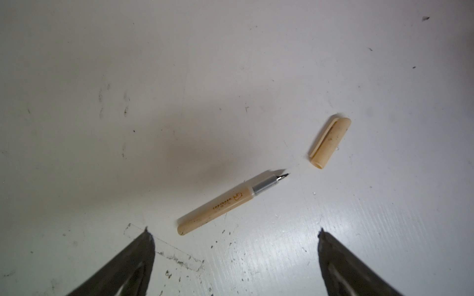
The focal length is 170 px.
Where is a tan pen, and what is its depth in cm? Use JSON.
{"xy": [221, 206], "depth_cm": 16.4}
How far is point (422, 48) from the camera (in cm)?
19.3
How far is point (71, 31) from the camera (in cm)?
17.7
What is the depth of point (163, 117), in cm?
17.5
